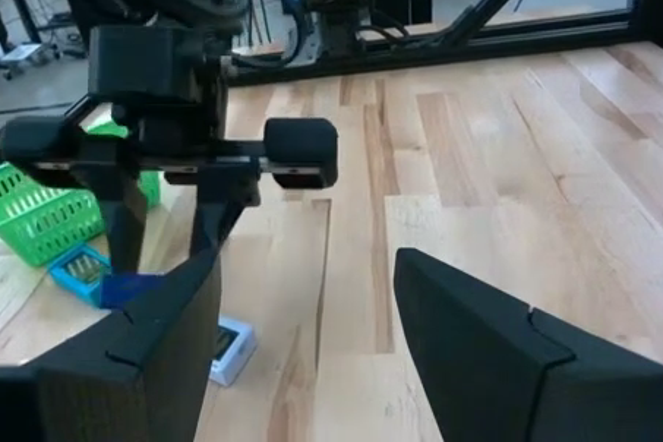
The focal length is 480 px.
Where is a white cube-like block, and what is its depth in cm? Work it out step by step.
Pixel: (236, 332)
Edge pixels: (229, 385), (239, 322)
Span in the image = √((239 − 229)² + (385 − 322)²) = 64 px
Physical span ≈ 3.5 cm
Depth = focal length × physical span / span in the image = 480 × 3.5 / 64 = 26.2 cm
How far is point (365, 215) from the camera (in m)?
0.370
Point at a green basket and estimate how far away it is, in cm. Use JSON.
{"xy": [44, 220], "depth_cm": 37.9}
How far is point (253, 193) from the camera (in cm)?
26.1
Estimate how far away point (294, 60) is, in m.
0.635
